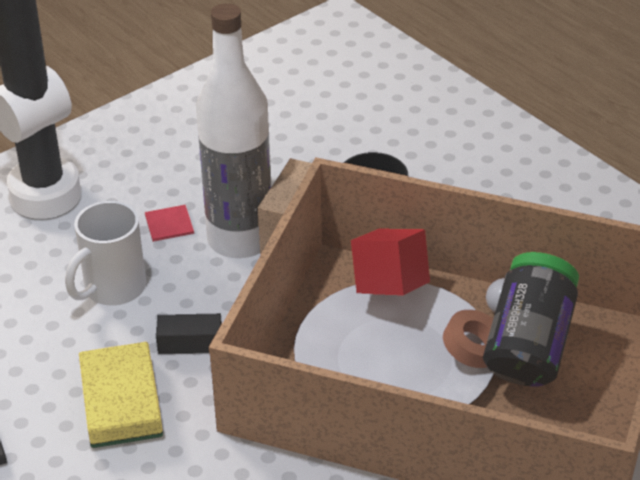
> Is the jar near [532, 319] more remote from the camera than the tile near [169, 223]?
no
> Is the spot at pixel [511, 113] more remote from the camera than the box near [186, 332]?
yes
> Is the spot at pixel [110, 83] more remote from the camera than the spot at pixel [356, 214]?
yes
